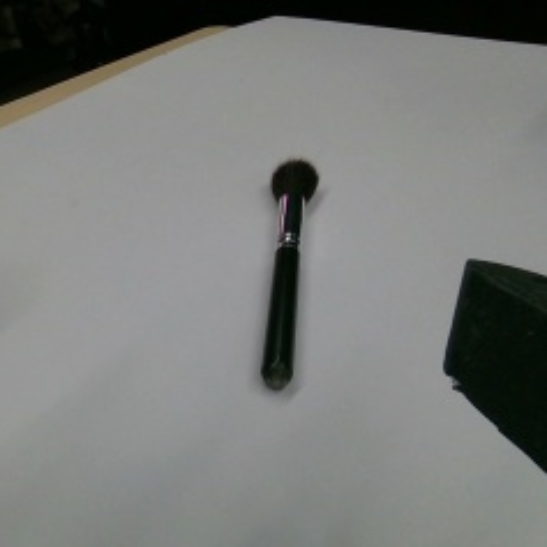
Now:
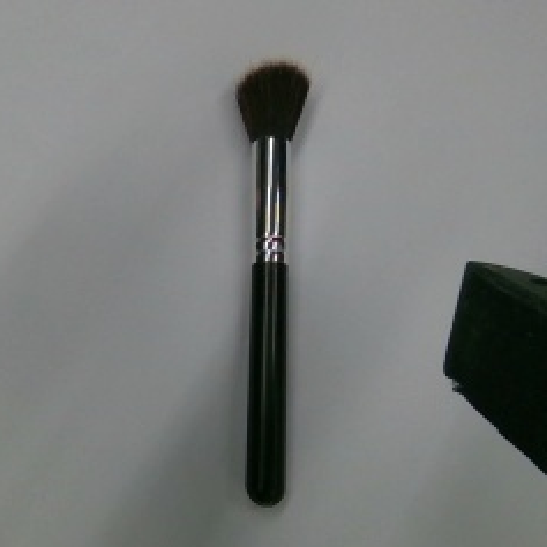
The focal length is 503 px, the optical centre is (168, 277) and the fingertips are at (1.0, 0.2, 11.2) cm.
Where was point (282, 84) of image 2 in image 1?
[301, 168]
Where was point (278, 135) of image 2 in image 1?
[296, 192]
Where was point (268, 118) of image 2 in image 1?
[290, 184]
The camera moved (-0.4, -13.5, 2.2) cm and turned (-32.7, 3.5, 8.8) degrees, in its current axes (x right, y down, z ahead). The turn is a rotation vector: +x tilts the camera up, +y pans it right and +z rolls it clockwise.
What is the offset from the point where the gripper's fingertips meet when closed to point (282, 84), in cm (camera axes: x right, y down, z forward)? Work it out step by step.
Same point in image 1: (301, 168)
Lens distortion: small
Without the rotation = (301, 168) rotated by (32.7, -3.5, -8.8) degrees = (260, -246)
Shift in y = -246 - 84 = -330 px
Pixels from centre = -246 - 277 = -523 px
Depth = (focal length × move down - pixels from centre × move ahead) / shift = (503 × (-13.5) - (-523) × 2.2) / (-330) = (-6790.5 - (-1150.6)) / (-330) = -5639.9 / (-330) = 17.1 cm
Right of the camera = (x - centre x) × depth / focal length = (282 - 168) × 17.1 / 503 = 3.9 cm
Down from the camera = (y - centre y) × depth / focal length = (84 - 277) × 17.1 / 503 = -6.6 cm
From the fingertips = (right, down, depth) - fingertips = (3.9, -6.6, 17.1) - (1.0, 0.2, 11.2) = (2.9, -6.8, 5.9) cm
Between the fingers? no
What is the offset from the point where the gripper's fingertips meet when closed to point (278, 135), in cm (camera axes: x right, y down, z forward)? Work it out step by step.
Same point in image 1: (296, 192)
Lens distortion: small
Without the rotation = (296, 192) rotated by (32.7, -3.5, -8.8) degrees = (255, -201)
Shift in y = -201 - 135 = -336 px
Pixels from centre = -201 - 277 = -478 px
Depth = (focal length × move down - pixels from centre × move ahead) / shift = (503 × (-13.5) - (-478) × 2.2) / (-336) = (-6790.5 - (-1051.6)) / (-336) = -5738.9 / (-336) = 17.1 cm
Right of the camera = (x - centre x) × depth / focal length = (278 - 168) × 17.1 / 503 = 3.7 cm
Down from the camera = (y - centre y) × depth / focal length = (135 - 277) × 17.1 / 503 = -4.8 cm
From the fingertips = (right, down, depth) - fingertips = (3.7, -4.8, 17.1) - (1.0, 0.2, 11.2) = (2.7, -5.0, 5.9) cm
Between the fingers? no
